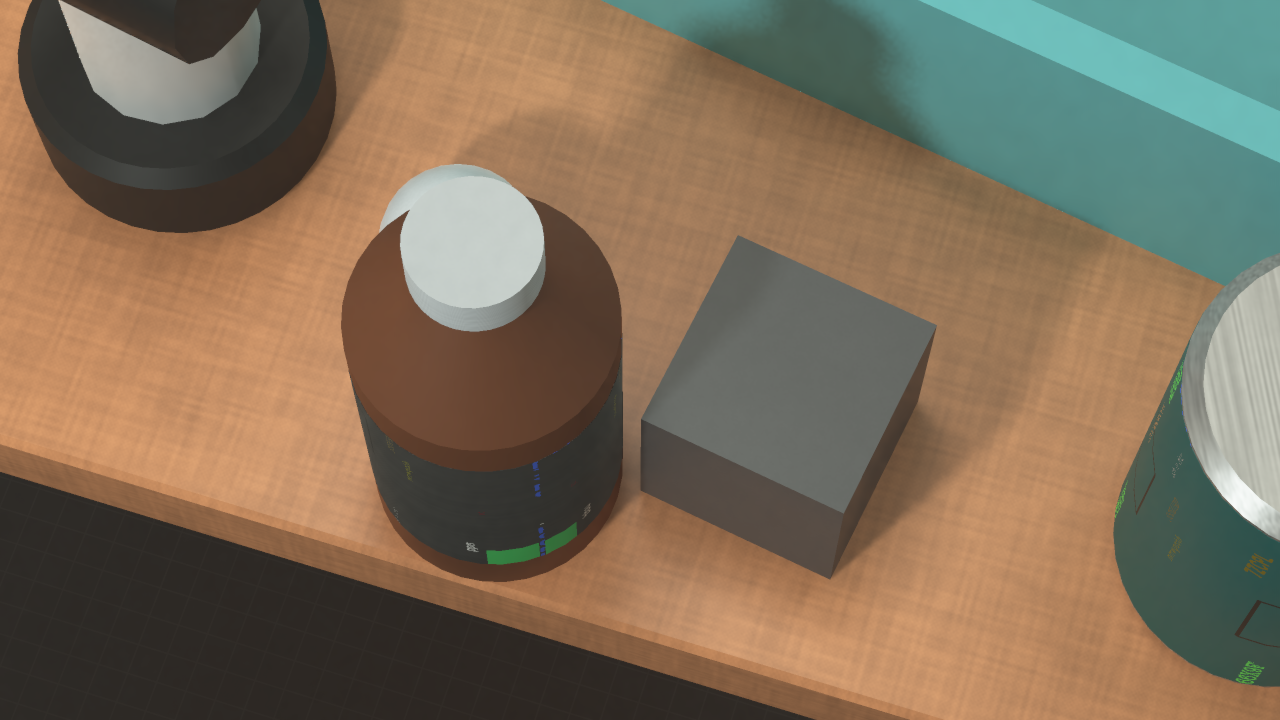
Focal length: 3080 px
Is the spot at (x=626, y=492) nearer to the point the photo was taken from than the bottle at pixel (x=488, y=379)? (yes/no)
No.
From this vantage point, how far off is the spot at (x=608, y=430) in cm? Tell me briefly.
The camera is 71.0 centimetres from the spot at (x=608, y=430).
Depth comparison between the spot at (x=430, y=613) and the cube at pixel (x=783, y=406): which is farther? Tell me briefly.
Looks like the spot at (x=430, y=613).
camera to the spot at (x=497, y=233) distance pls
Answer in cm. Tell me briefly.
I'd say 64.3 centimetres.
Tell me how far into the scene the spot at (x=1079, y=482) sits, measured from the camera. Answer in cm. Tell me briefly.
The spot at (x=1079, y=482) sits about 77.3 centimetres away.
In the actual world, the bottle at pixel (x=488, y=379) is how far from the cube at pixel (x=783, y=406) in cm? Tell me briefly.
Approximately 9.2 centimetres.
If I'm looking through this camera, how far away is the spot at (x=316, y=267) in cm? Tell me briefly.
79.3 centimetres or so.
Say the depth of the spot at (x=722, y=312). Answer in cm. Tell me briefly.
Its depth is about 73.2 centimetres.
